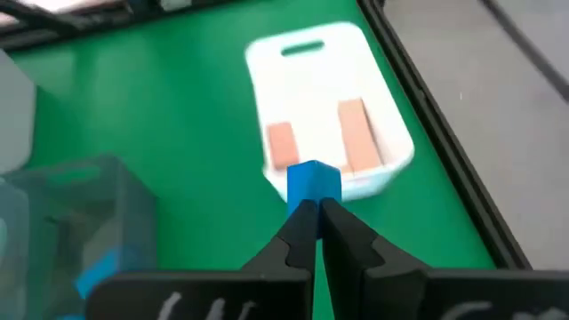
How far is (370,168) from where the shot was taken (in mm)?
315

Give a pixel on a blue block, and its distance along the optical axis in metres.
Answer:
[313,184], 0.107 metres

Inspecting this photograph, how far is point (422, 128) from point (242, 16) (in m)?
0.340

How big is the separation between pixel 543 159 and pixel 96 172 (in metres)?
1.574

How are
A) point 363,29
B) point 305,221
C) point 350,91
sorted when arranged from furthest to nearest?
point 363,29 > point 350,91 > point 305,221

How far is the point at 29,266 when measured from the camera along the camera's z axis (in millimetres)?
299

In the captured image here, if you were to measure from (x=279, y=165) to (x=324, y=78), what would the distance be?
0.493 feet

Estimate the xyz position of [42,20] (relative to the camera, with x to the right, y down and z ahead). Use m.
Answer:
(-0.395, -0.230, 0.463)

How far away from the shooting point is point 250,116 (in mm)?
385

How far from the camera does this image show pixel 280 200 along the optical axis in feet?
1.077

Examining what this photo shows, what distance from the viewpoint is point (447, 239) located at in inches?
11.49

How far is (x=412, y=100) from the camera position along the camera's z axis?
0.369 metres

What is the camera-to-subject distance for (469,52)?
1495mm

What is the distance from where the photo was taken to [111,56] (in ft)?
1.545

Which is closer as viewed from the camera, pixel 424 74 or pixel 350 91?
pixel 350 91

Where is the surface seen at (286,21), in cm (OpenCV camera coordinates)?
(0.2, -22.6, 46.3)

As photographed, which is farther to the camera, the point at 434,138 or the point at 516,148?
the point at 516,148

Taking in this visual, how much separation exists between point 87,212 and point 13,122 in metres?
0.195
